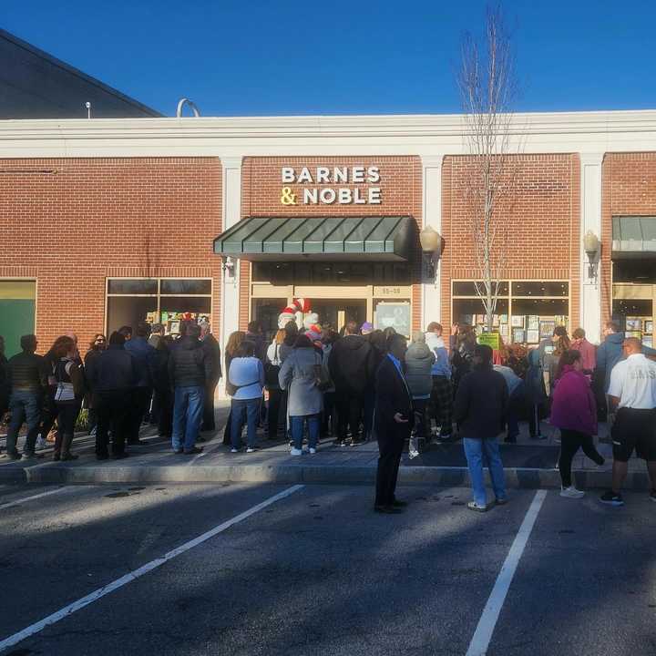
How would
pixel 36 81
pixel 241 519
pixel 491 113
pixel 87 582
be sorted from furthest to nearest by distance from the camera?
pixel 36 81
pixel 491 113
pixel 241 519
pixel 87 582

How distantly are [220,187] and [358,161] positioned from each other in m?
3.16

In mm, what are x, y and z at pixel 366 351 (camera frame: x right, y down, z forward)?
(569, 341, 11719)

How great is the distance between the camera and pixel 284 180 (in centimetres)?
1783

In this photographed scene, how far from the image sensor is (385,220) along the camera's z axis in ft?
56.0

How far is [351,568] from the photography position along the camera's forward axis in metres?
6.27

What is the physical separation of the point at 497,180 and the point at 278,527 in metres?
11.4

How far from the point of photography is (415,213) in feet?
57.2

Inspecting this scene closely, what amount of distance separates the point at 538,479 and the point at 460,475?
3.09 feet

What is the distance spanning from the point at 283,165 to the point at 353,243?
3.02 meters

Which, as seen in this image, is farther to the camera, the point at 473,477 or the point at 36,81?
the point at 36,81

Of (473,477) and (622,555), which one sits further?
(473,477)

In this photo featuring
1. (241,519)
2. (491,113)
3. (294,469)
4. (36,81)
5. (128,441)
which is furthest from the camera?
(36,81)

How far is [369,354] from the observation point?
38.3 feet

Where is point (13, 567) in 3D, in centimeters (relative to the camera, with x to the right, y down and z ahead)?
(-252, 192, 639)

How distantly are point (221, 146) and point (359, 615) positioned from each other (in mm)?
14375

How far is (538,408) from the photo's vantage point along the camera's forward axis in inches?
511

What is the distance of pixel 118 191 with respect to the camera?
1814 cm

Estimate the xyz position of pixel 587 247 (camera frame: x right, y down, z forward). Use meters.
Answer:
(5.28, -1.64, 16.25)

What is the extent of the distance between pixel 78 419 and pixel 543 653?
1093 centimetres

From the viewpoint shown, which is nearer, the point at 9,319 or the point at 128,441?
the point at 128,441

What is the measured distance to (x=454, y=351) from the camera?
43.5 ft

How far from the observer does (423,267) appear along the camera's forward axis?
1734 cm
